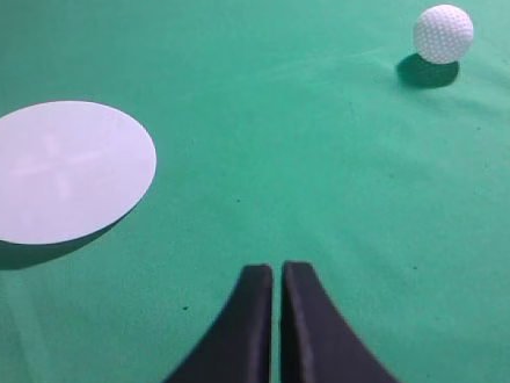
### how wide the ball is? No need to be exact.
38 millimetres

### How far away from the viewer does the white round plate sit? No need to be exact.
353 millimetres

### Any idea how far the white round plate at (53, 171) is from the ball at (443, 31)? No need to be exact.
267 millimetres

### How far does the ball lie from the point of view of this shot? No need to be exact.
382 millimetres

